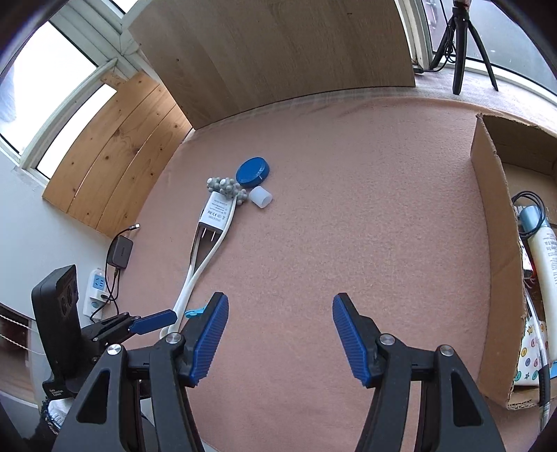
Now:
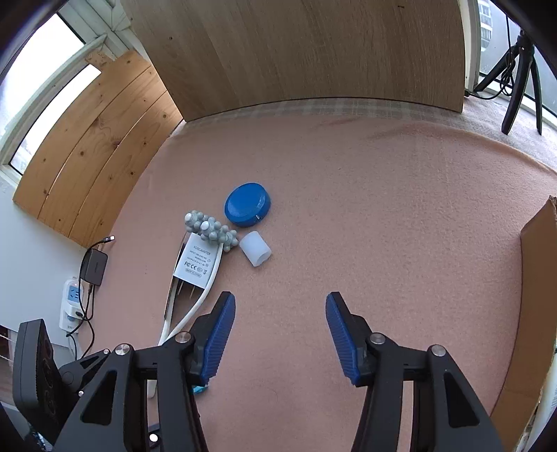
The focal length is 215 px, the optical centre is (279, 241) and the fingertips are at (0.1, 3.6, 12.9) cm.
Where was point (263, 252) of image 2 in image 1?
[266, 195]
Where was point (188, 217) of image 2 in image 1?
[210, 180]
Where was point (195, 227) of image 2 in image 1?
[215, 187]
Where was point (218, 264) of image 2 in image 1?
[233, 212]
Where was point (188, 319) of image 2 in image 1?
[210, 256]
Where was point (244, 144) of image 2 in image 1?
[246, 136]
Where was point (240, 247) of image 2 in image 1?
[249, 198]
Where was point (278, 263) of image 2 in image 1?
[277, 203]
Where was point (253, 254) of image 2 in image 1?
[259, 199]
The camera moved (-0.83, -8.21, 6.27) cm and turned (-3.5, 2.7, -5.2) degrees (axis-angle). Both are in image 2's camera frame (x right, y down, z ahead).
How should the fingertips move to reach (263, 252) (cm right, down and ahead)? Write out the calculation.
Same point in image 1: (266, 195)
Lens distortion: small
Without the rotation = (266, 195) rotated by (3.5, -2.7, 5.2) degrees = (260, 179)
Shift in y = 179 - 252 = -73 px
Pixels from centre = 179 - 241 = -62 px
Depth = (focal length × move down - pixels from centre × move ahead) / shift = (215 × (-8.21) - (-62) × 6.27) / (-73) = (-1765.15 - (-388.74)) / (-73) = -1376.41 / (-73) = 18.9 cm
Right of the camera = (x - centre x) × depth / focal length = (263 - 279) × 18.9 / 215 = -1.4 cm
Down from the camera = (y - centre y) × depth / focal length = (252 - 241) × 18.9 / 215 = 1.0 cm
From the fingertips = (right, down, depth) - fingertips = (-1.4, 1.0, 18.9) - (0.1, 3.6, 12.9) = (-1.5, -2.6, 6.0) cm
Between the fingers? no
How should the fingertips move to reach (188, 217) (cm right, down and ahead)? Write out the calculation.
Same point in image 1: (210, 180)
Lens distortion: too large to triangulate
Estimated depth ≈ 19.5 cm
Right of the camera ≈ -8.8 cm
Down from the camera ≈ -2.3 cm
From the fingertips = (right, down, depth) - fingertips = (-8.8, -2.3, 19.5) - (0.1, 3.6, 12.9) = (-8.9, -5.9, 6.6) cm
Between the fingers? no
